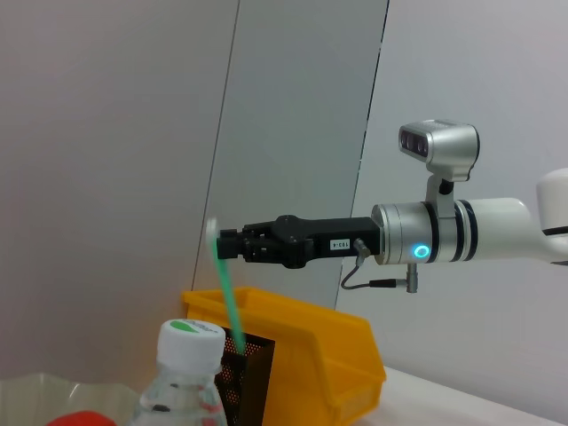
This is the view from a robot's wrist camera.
I'm wondering whether the bottle cap at (190, 343) is less wide than 1.9cm.

no

What's the z-distance of the bottle cap at (190, 343) from the camera? Tell me briefly.

Depth: 24.3cm.

